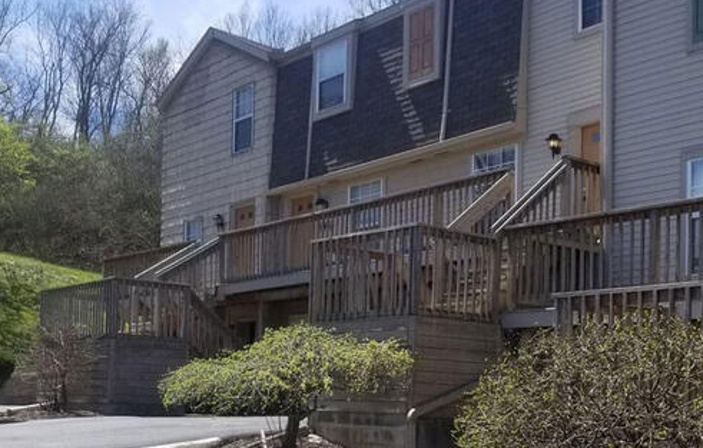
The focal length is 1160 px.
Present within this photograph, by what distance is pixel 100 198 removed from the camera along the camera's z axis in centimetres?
4154

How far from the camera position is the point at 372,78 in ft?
67.5

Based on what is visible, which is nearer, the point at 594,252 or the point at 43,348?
the point at 594,252

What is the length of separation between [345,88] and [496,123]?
449cm

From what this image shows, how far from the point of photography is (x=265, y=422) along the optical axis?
15.0 metres

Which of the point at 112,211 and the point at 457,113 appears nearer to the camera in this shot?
the point at 457,113

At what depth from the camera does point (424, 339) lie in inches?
503

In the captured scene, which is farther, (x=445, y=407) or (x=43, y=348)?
(x=43, y=348)

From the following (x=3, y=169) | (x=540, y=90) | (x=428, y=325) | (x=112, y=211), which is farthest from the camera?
(x=112, y=211)

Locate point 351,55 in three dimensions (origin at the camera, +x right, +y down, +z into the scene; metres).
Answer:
(0.00, -3.07, 21.12)

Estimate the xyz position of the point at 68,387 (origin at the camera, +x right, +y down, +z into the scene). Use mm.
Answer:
(-4528, 2606, 18664)

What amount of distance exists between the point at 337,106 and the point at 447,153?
340 cm

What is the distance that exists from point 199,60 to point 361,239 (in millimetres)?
12879

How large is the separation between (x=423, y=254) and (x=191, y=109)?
13.7m

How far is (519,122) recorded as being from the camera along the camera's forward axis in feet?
56.0

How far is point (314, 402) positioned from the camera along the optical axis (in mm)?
12458

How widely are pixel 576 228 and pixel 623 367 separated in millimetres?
5683

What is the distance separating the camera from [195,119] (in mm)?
25548

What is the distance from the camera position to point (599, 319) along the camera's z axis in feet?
32.7

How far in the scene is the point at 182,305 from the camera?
751 inches

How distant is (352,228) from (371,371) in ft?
19.0

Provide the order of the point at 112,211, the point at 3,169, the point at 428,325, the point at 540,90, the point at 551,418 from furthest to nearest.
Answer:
the point at 112,211 → the point at 3,169 → the point at 540,90 → the point at 428,325 → the point at 551,418

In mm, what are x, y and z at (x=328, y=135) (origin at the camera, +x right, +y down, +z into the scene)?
(-423, -1641, 21489)
